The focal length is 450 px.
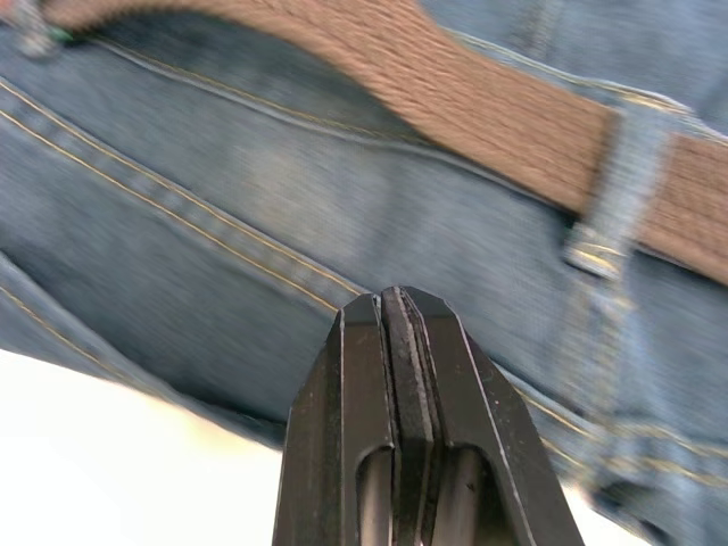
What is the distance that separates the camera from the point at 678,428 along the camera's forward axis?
9.4 centimetres

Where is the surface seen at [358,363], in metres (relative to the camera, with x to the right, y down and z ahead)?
(-0.001, 0.014, 0.065)

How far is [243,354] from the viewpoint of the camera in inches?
4.24

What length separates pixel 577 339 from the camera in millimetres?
96

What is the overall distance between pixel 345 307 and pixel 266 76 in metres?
0.073

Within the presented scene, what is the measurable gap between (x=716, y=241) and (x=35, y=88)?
0.178 metres

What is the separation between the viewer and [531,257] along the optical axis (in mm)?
102

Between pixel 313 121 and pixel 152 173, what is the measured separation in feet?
0.146

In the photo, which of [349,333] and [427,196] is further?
[427,196]

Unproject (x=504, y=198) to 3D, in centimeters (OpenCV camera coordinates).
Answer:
(3.4, -1.7, 10.7)

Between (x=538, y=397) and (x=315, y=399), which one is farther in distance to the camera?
(x=538, y=397)

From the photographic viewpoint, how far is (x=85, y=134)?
0.119m

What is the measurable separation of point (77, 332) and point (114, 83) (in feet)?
0.226

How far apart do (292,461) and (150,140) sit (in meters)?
0.097

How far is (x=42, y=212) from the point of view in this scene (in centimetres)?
11.7

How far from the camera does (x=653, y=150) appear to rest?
0.104 metres

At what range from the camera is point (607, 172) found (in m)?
0.101

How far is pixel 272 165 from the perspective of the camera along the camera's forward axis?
11.4 cm

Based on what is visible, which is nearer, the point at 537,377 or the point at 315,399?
the point at 315,399

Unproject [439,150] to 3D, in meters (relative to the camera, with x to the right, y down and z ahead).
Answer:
(0.019, -0.029, 0.110)
